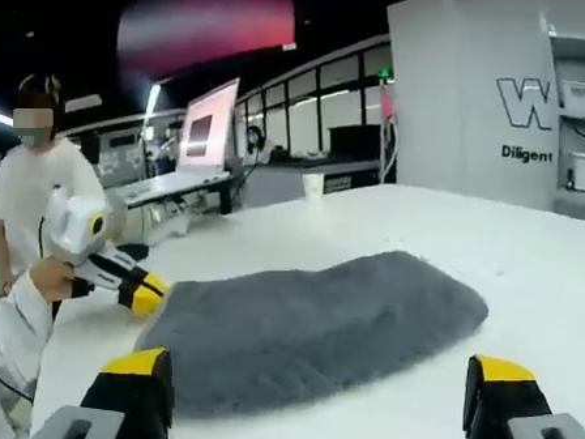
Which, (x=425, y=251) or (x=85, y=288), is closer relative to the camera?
(x=85, y=288)

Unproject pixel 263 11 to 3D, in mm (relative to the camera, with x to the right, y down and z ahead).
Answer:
(-82, -517, 541)

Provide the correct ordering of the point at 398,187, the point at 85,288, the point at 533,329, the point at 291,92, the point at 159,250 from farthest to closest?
the point at 291,92
the point at 398,187
the point at 159,250
the point at 85,288
the point at 533,329

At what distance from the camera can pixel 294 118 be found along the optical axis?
519.0cm

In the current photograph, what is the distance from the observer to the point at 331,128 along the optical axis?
13.730 feet

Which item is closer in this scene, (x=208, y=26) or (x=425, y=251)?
(x=425, y=251)

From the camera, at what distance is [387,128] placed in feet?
8.572

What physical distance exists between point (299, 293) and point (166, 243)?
0.423 metres

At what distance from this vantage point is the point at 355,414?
165 mm

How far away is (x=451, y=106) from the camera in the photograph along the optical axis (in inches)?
85.66

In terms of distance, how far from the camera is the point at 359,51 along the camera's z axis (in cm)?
351.3

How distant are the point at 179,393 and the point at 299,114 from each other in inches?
209.32

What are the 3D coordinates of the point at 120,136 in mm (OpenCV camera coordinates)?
(-3990, -1945, 5313)

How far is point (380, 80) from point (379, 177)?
5.174 ft

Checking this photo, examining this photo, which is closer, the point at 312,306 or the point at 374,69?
the point at 312,306

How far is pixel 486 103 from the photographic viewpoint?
6.317 ft

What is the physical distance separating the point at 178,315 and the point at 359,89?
419.5 cm

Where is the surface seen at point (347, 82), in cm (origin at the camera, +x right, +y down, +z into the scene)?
(83.2, -213.6, 387.9)

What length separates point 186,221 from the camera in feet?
2.141

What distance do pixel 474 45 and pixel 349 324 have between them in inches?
113.36

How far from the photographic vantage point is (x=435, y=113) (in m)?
2.316

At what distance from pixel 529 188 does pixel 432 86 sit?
1.345 m

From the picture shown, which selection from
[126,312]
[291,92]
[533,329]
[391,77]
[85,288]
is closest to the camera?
[533,329]
